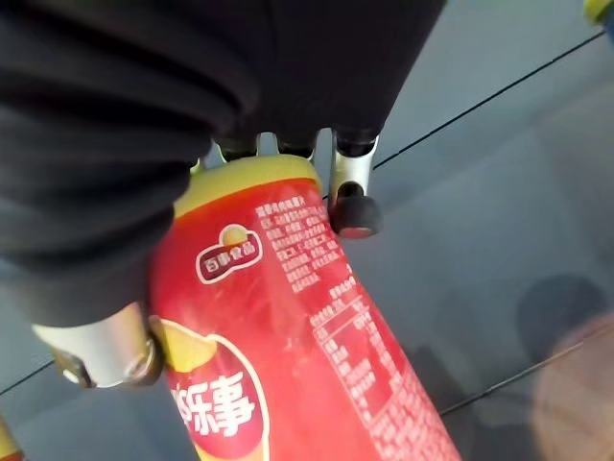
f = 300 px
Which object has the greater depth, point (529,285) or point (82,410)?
point (82,410)
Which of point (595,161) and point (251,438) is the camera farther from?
point (595,161)
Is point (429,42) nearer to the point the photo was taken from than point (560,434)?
no
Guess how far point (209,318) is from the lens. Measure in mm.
85
